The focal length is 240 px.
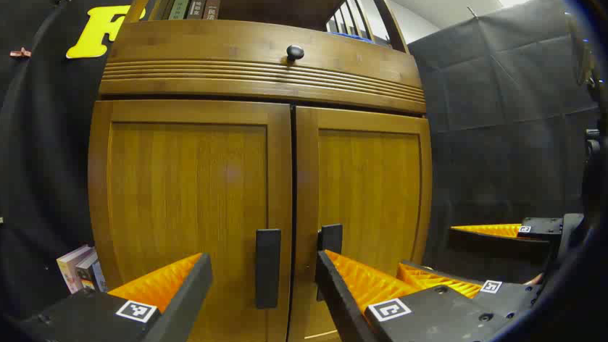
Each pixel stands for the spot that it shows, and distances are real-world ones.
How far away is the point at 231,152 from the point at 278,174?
0.235 feet

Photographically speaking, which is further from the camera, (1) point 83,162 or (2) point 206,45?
(1) point 83,162

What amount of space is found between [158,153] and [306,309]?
14.09 inches

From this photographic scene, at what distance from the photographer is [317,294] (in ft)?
1.070

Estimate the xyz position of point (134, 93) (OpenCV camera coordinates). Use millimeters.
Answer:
(-224, -115, 231)

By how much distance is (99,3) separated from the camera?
40.3 cm

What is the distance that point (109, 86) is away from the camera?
21.3 cm

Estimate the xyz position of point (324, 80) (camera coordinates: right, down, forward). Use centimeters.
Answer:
(3.6, -15.5, 33.1)

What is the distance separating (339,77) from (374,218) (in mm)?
265

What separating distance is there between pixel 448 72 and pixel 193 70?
126.7 centimetres

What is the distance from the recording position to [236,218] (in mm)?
292

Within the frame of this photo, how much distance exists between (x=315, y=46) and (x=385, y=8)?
0.340m

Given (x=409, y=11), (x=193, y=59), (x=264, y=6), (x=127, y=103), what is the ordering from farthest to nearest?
(x=409, y=11)
(x=264, y=6)
(x=193, y=59)
(x=127, y=103)

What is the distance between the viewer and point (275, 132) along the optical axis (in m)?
0.306

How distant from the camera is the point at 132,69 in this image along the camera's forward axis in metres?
0.227

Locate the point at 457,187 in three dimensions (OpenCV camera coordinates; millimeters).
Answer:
(813, 122, 1024)

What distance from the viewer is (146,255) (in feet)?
0.796

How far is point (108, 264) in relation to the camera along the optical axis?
212 mm

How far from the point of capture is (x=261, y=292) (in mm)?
270

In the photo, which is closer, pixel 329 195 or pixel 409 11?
pixel 329 195

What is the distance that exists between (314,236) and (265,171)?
130mm

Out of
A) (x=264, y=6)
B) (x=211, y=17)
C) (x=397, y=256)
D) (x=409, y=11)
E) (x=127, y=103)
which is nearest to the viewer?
(x=127, y=103)

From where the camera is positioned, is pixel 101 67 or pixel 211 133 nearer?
pixel 211 133
